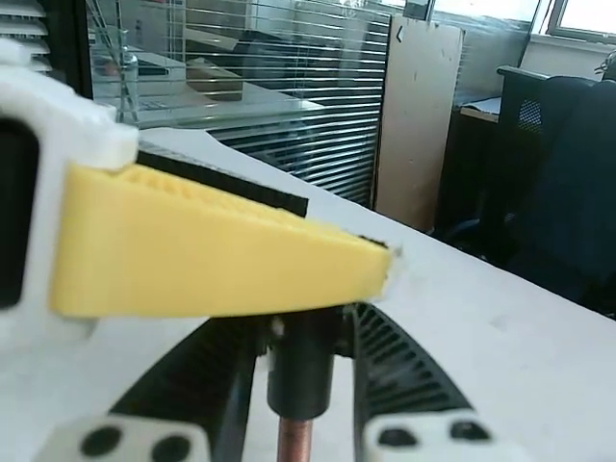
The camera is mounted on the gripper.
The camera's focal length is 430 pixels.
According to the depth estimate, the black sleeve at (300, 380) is 11.9cm from the camera.
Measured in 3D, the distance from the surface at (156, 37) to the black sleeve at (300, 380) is 79.6cm.
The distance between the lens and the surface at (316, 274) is 10.1cm.
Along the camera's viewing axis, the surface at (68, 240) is 6.9cm out.
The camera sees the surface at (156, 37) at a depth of 76.2cm.
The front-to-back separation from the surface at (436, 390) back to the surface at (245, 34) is 78.5cm.
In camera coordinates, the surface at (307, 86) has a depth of 100.7cm.
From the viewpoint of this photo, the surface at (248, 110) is 88.3cm away.
